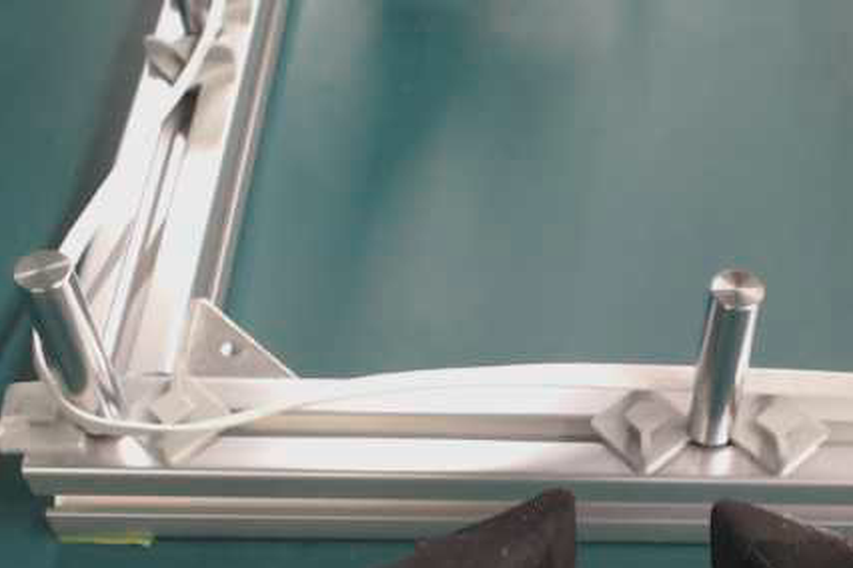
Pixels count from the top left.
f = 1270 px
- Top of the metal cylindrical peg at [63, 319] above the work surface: 82 mm
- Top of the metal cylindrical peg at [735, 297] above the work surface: 81 mm
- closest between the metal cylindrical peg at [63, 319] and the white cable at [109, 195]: The metal cylindrical peg
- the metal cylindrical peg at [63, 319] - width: 11 mm
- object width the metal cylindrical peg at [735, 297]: 11 mm
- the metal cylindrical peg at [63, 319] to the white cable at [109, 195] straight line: 89 mm
